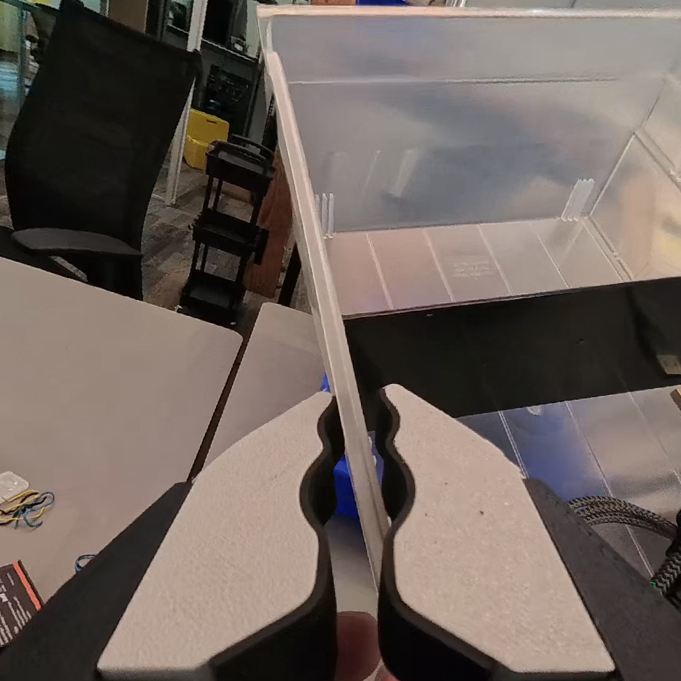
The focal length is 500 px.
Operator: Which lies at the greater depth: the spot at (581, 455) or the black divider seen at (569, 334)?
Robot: The spot at (581, 455)
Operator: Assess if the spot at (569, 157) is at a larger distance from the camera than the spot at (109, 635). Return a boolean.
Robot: True
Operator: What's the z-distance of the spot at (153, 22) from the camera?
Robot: 62.5 in
